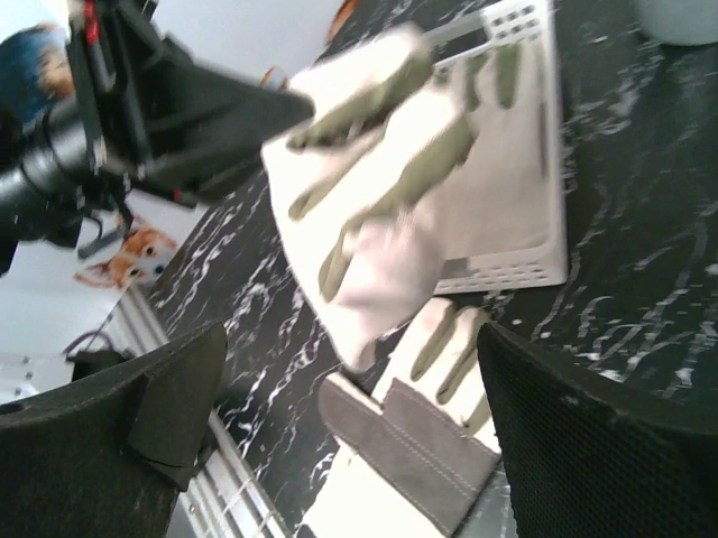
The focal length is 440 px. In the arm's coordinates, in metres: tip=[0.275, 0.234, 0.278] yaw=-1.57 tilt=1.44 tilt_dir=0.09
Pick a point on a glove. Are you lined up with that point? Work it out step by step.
Glove: pixel (352, 187)
Going straight down, the gripper lands at: (537, 449)
Error right in the image ≈ 0.002 m
Error up in the image ≈ 0.061 m
Image right, in the arm's axes = (cos(yaw), sin(yaw)) = (cos(-1.57), sin(-1.57)) = (0.001, -1.000)
Image up, in the arm's axes = (-sin(yaw), cos(yaw)) = (1.000, 0.001)
Move = error right * image right + error up * image up = 0.002 * (0.001, -1.000) + 0.061 * (1.000, 0.001) = (0.061, -0.002) m
Target = tip + move = (0.275, 0.234) + (0.061, -0.002) = (0.336, 0.232) m
Length of the move = sqrt(0.061^2 + (-0.002)^2) = 0.061 m
Lined up (within 0.02 m)? 0.061 >= 0.02, so no
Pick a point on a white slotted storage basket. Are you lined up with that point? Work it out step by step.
White slotted storage basket: pixel (509, 21)
Going straight down, the gripper lands at: (537, 449)
Error right in the image ≈ 0.072 m (measured in the arm's xy plane; from this camera angle, the point appears left of the landing spot)
Error up in the image ≈ 0.396 m
Image right, in the arm's axes = (cos(yaw), sin(yaw)) = (cos(-1.57), sin(-1.57)) = (0.001, -1.000)
Image up, in the arm's axes = (-sin(yaw), cos(yaw)) = (1.000, 0.001)
Move = error right * image right + error up * image up = 0.072 * (0.001, -1.000) + 0.396 * (1.000, 0.001) = (0.396, -0.072) m
Target = tip + move = (0.275, 0.234) + (0.396, -0.072) = (0.671, 0.162) m
Length of the move = sqrt(0.396^2 + (-0.072)^2) = 0.402 m
Lined up (within 0.02 m)? 0.402 >= 0.02, so no
